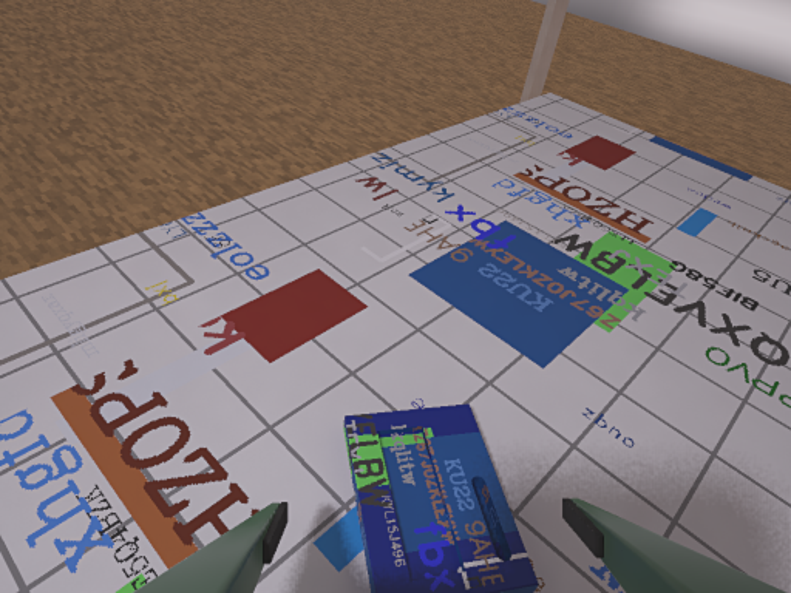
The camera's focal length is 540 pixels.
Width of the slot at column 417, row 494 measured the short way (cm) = 1.8
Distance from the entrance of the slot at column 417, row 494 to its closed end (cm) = 0.3
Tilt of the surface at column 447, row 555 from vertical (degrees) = 89
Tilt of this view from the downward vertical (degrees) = 50
